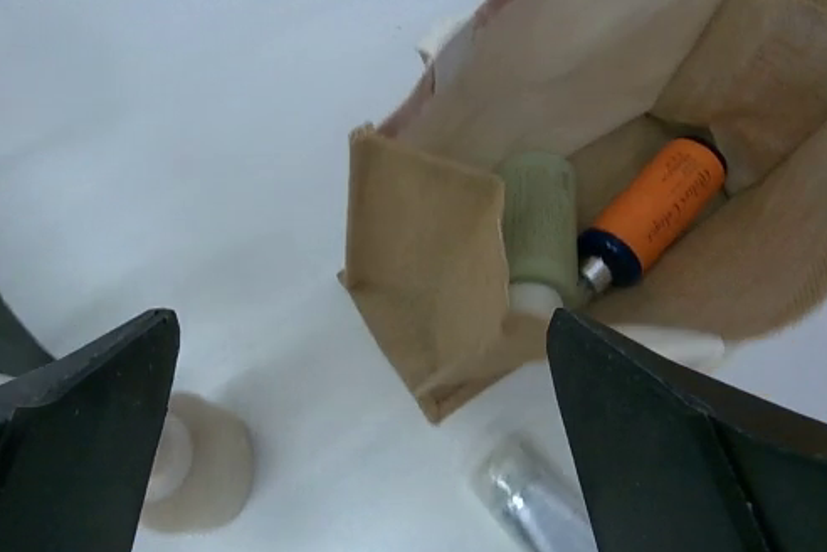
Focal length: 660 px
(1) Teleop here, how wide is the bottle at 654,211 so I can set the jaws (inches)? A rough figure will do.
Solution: It measures about 2 in.
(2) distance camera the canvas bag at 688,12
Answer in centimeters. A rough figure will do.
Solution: Somewhere near 48 cm.
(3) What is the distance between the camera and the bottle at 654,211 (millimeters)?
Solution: The camera is 503 mm from the bottle at 654,211.
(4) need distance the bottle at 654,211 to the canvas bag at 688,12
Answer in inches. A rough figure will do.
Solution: My estimate is 6 in.
